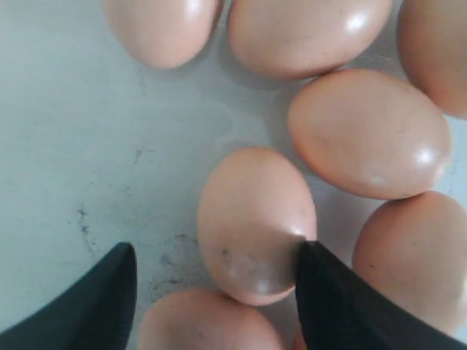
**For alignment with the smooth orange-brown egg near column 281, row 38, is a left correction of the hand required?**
no

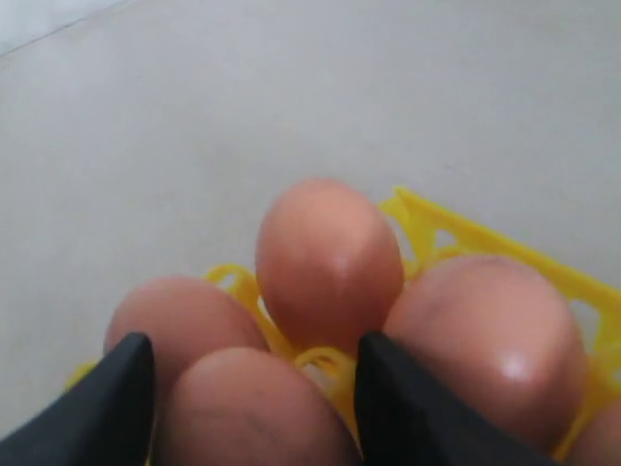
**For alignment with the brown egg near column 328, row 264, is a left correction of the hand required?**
no

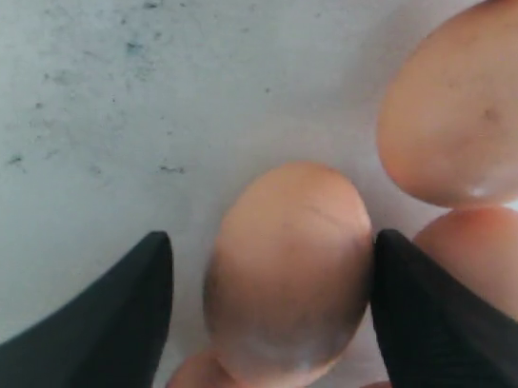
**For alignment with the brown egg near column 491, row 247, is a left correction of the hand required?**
no

